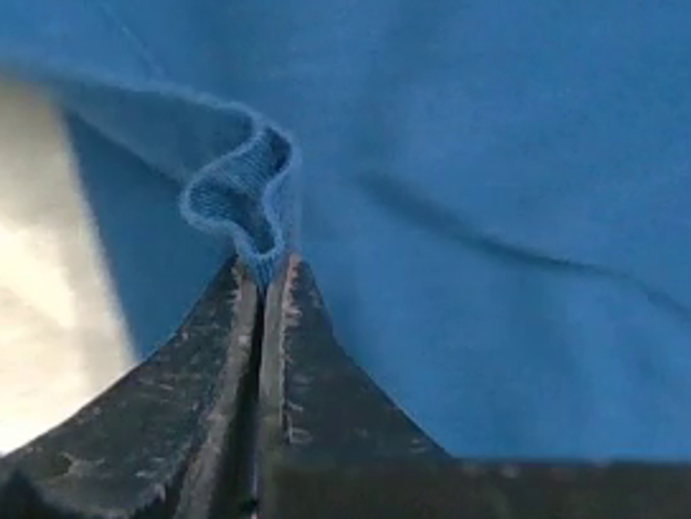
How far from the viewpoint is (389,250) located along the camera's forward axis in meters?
0.257

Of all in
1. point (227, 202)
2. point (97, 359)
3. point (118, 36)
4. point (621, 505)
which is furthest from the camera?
point (97, 359)

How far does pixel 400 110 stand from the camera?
25.0 cm

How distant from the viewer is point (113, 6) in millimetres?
228

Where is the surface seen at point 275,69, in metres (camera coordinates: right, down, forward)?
(-0.017, -0.046, 0.239)

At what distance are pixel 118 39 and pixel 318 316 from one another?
0.133m

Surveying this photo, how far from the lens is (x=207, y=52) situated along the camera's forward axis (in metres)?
0.236

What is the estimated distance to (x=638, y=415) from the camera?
11.10 inches

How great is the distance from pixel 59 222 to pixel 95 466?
175mm

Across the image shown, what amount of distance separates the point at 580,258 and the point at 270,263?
0.492 feet

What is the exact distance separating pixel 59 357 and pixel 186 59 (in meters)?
0.080

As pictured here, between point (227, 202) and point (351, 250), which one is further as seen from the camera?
point (351, 250)

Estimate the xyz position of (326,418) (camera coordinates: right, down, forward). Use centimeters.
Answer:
(-0.2, 1.3, 8.8)

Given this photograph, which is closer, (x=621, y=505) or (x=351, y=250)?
(x=621, y=505)

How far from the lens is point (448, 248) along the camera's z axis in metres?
0.263

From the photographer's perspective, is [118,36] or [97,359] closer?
[118,36]

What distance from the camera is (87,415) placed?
90mm

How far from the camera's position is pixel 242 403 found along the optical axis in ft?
0.308

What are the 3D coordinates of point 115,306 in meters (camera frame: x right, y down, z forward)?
(-0.057, 0.011, 0.246)

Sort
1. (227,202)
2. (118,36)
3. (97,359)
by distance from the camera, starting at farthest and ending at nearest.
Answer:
(97,359) > (118,36) > (227,202)

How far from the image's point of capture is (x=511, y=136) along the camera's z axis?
260 mm

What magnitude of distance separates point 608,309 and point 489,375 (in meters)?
0.037

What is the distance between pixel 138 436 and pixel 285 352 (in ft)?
0.081
